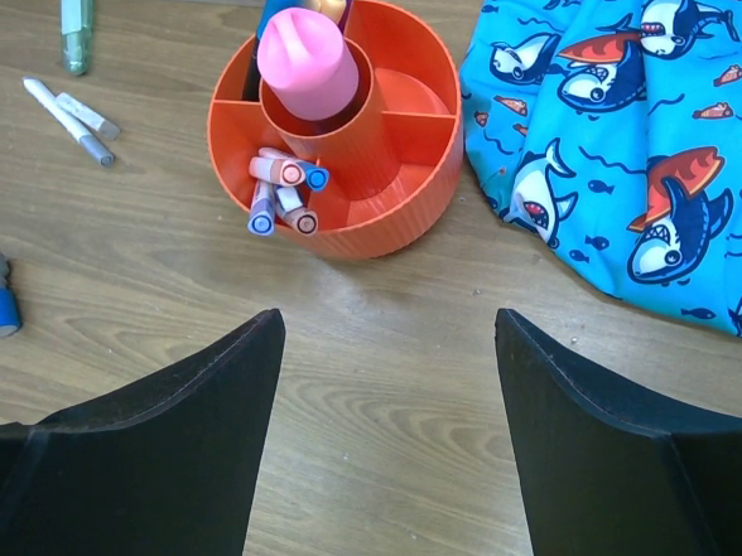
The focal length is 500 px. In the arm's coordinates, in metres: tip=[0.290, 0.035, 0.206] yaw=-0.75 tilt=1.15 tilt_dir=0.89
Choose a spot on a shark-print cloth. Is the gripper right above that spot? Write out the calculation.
Shark-print cloth: at (635, 88)
Going straight down, the gripper lands at: (442, 360)
Error right in the picture ≈ 0.133 m
Error up in the picture ≈ 0.168 m
Picture right, in the arm's axes = (cos(yaw), sin(yaw)) = (cos(-0.75), sin(-0.75)) = (0.732, -0.682)
Picture up, in the arm's axes = (-sin(yaw), cos(yaw)) = (0.682, 0.732)
Move = error right × picture right + error up × picture up = 0.133 × (0.732, -0.682) + 0.168 × (0.682, 0.732) = (0.212, 0.032) m
Target = tip + move = (0.290, 0.035) + (0.212, 0.032) = (0.502, 0.067) m
Distance to move = √(0.212² + 0.032²) = 0.214 m
Lined up (within 0.02 m)? 0.214 ≥ 0.02, so no
